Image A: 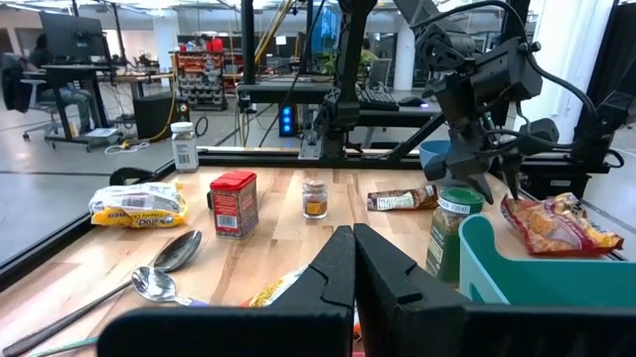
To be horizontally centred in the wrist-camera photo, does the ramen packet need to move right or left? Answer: Left.
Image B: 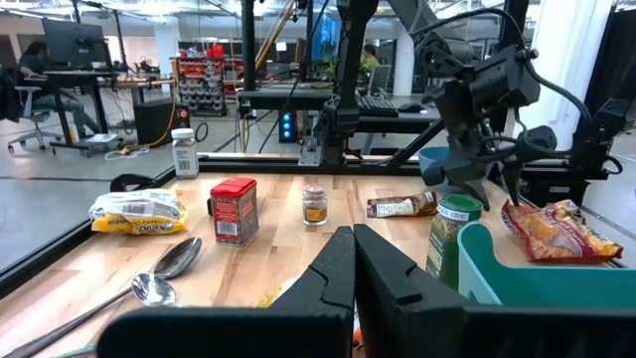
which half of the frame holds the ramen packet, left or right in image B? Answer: Left.
